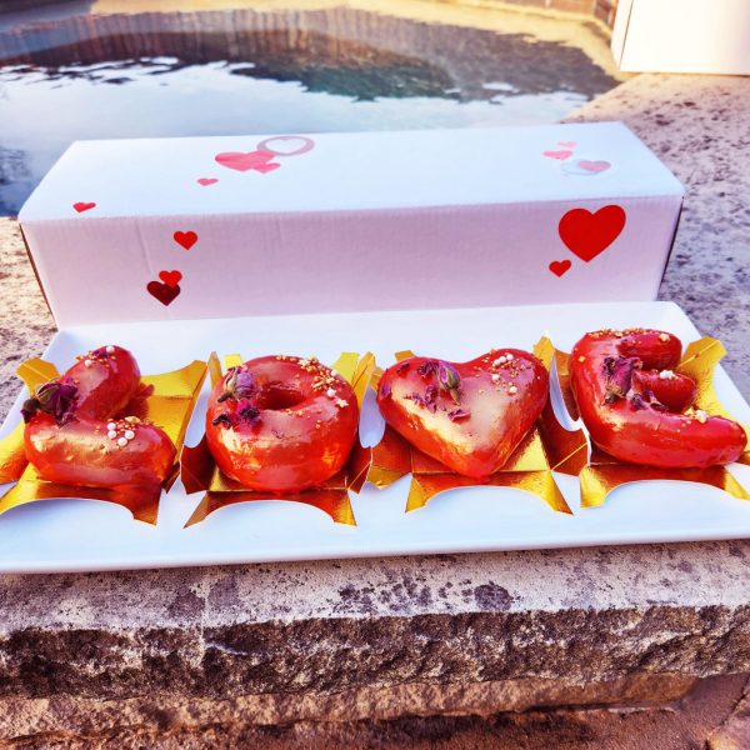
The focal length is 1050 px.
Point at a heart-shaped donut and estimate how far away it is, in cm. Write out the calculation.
Pixel: (465, 406)
Edges: (380, 410), (545, 403)
Apparent size = sqrt((545 - 380)^2 + (410 - 403)^2) = 165 px
Actual size: about 8.3 cm
Depth = focal length * actual size / apparent size = 1050 * 8.3 / 165 = 52.8 cm
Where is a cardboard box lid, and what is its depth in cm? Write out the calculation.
Pixel: (349, 173)
Edges: (34, 193), (659, 163)
Apparent size = sqrt((659 - 34)^2 + (193 - 163)^2) = 626 px
Actual size: about 38.5 cm
Depth = focal length * actual size / apparent size = 1050 * 38.5 / 626 = 64.6 cm
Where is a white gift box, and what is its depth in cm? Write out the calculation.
Pixel: (349, 223)
Edges: (24, 233), (679, 208)
Apparent size = sqrt((679 - 24)^2 + (233 - 208)^2) = 655 px
Actual size: about 39.7 cm
Depth = focal length * actual size / apparent size = 1050 * 39.7 / 655 = 63.6 cm
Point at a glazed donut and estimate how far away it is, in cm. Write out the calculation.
Pixel: (648, 403)
Edges: (575, 345), (730, 463)
Apparent size = sqrt((730 - 575)^2 + (463 - 345)^2) = 195 px
Actual size: about 9.7 cm
Depth = focal length * actual size / apparent size = 1050 * 9.7 / 195 = 52.2 cm
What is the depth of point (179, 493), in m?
0.514
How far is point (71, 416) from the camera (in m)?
0.509
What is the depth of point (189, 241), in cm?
61.8
